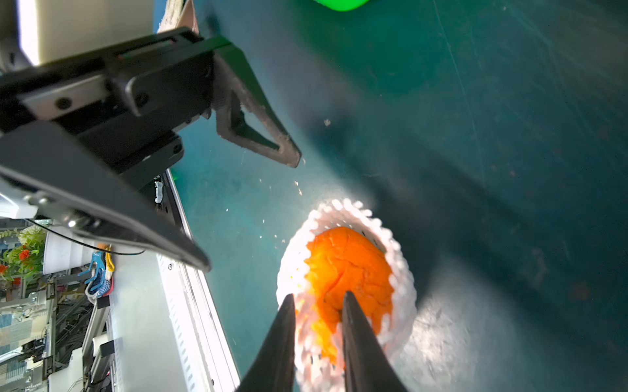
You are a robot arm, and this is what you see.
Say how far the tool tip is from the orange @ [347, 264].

Roughly 31 mm.

